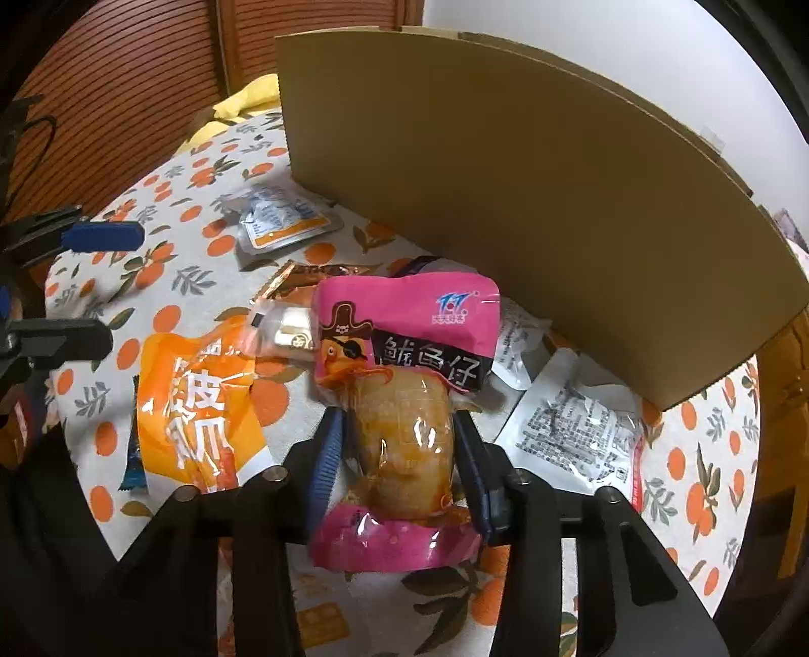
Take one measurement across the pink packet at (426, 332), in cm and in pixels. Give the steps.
Real span ≈ 6.8 cm
Opposite edges: (318, 332), (497, 332)
Span in the image = 497 − 318 = 179 px
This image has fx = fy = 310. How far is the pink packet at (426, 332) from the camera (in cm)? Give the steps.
Depth = focal length × real span ÷ span in the image = 310 × 6.8 ÷ 179 = 11.8 cm
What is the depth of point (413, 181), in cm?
14.7
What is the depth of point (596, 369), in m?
0.146
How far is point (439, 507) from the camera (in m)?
0.086
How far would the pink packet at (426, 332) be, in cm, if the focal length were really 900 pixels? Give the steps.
Depth = focal length × real span ÷ span in the image = 900 × 6.8 ÷ 179 = 34.2 cm
